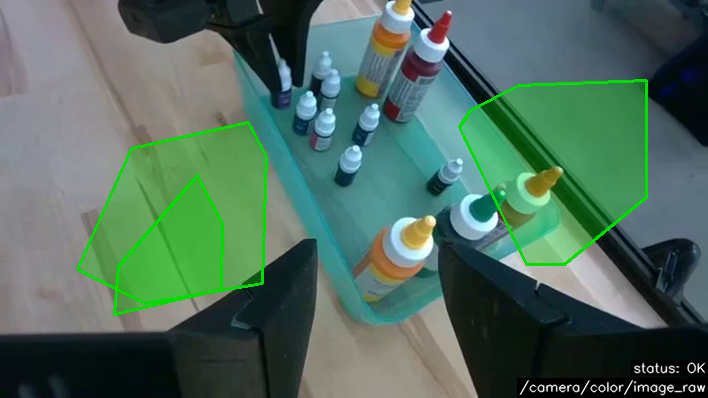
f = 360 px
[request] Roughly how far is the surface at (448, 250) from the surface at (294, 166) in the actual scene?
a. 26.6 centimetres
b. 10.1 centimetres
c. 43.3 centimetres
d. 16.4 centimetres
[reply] d.
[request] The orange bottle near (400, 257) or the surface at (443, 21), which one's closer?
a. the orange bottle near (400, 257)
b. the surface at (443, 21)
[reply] a.
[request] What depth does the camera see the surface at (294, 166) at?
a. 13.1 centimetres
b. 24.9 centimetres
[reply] b.
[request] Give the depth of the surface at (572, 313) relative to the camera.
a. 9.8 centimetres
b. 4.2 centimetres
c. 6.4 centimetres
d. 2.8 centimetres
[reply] c.
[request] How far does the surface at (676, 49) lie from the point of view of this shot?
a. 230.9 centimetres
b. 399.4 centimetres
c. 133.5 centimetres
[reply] a.
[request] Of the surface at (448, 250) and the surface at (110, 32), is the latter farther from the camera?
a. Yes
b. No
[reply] a.
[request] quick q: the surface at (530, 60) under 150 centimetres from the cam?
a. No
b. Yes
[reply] a.
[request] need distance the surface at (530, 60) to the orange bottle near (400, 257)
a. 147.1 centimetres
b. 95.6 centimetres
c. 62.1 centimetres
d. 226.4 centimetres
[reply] d.
